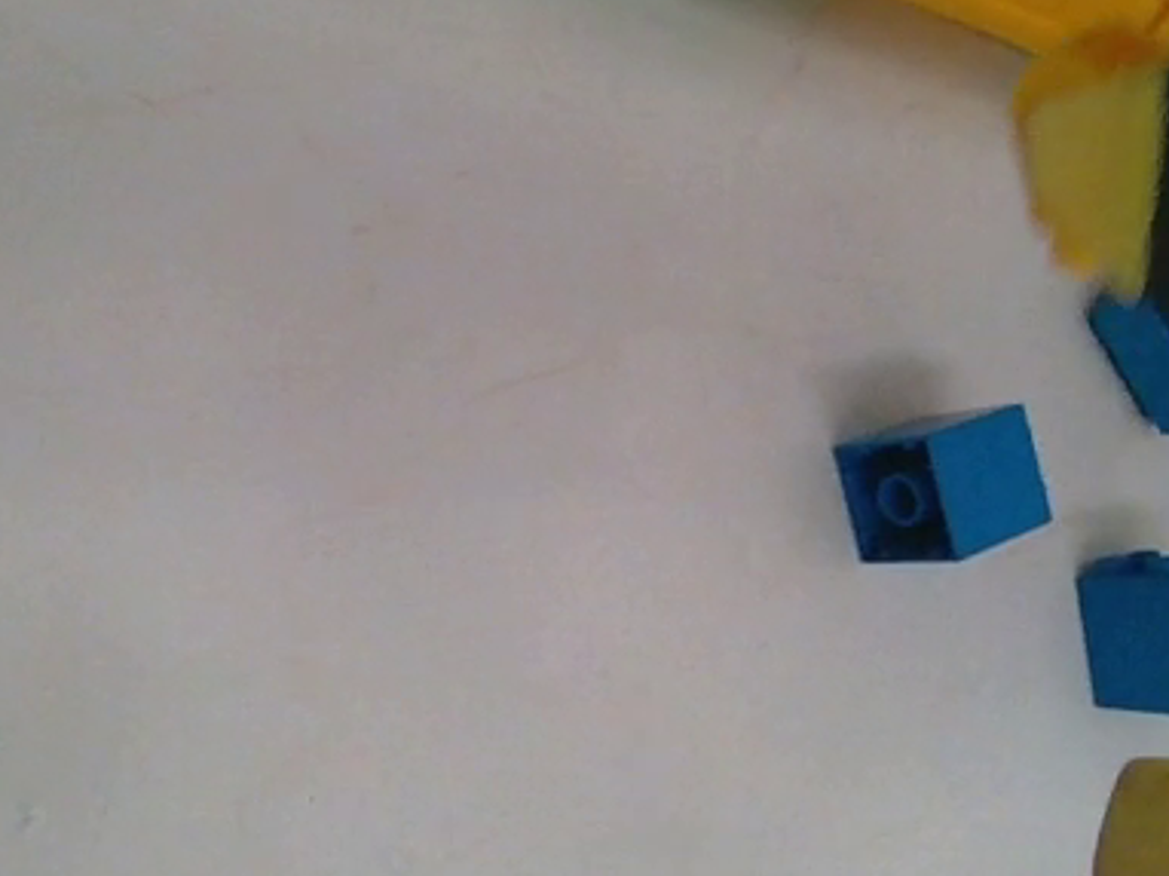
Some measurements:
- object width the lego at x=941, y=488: 4.8 centimetres.
